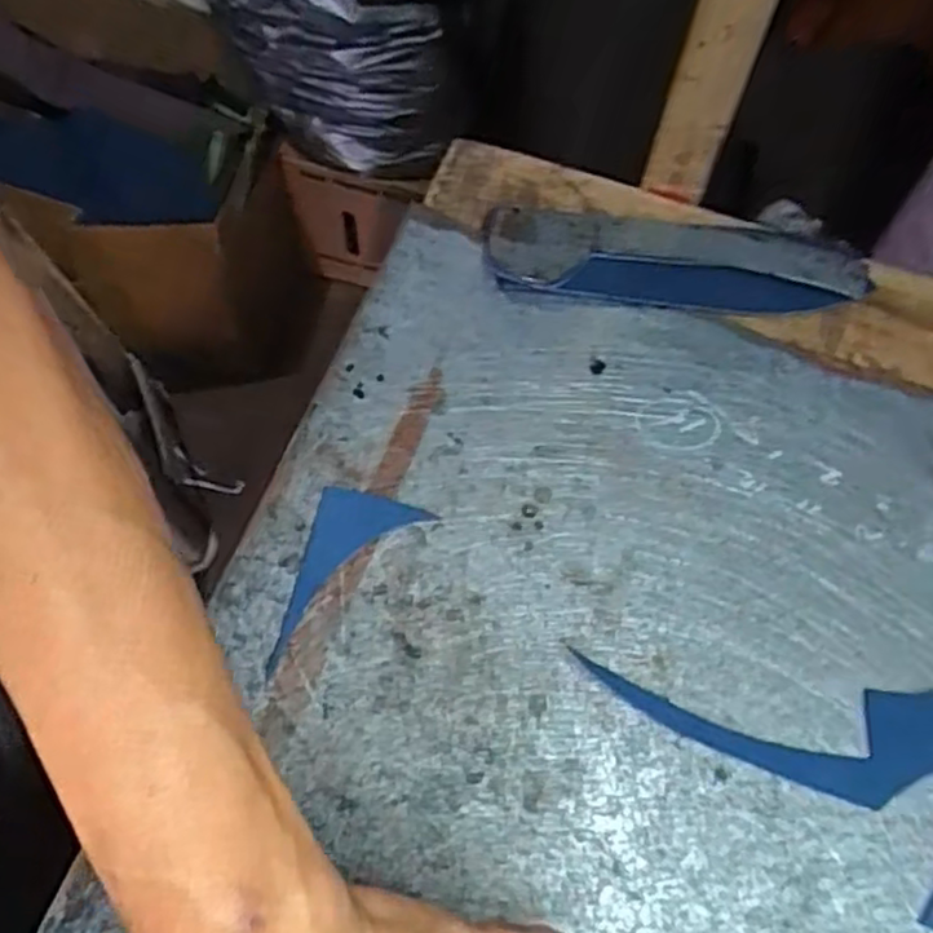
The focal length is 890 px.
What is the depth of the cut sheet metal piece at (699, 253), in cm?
52.4
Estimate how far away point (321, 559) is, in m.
0.428
